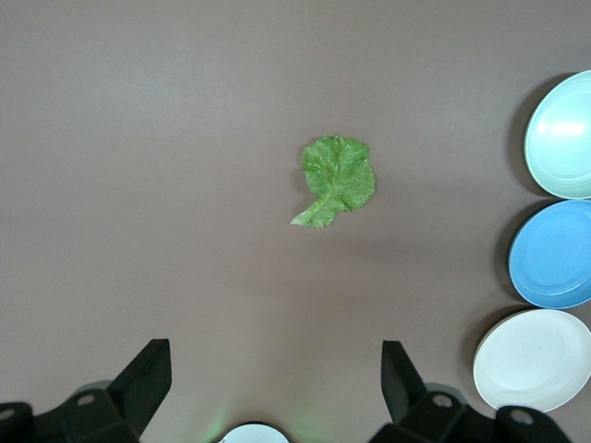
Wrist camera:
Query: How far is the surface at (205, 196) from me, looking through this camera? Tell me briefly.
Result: Somewhere near 592 mm.
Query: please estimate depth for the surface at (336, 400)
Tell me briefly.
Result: Roughly 699 mm.
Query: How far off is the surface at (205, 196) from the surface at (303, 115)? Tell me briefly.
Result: Roughly 206 mm in a straight line.
